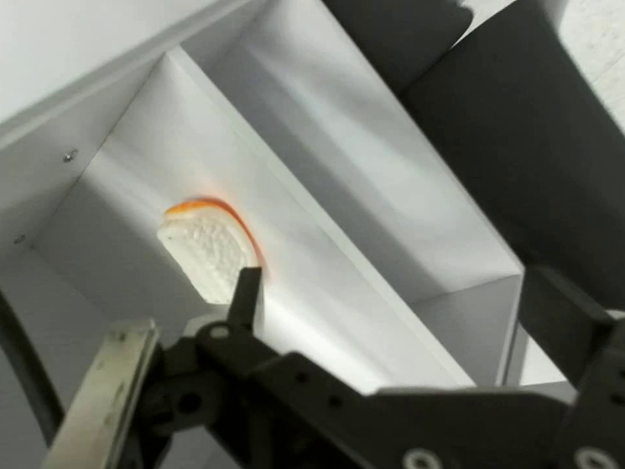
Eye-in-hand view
In the depth comparison of the spot at x=40, y=348 and the spot at x=6, y=238, the closer one is the spot at x=6, y=238.
Seen from the camera, the spot at x=168, y=283 lies at a depth of 32.0 centimetres.
The distance from the camera to the spot at x=523, y=215 is 32.6 centimetres.
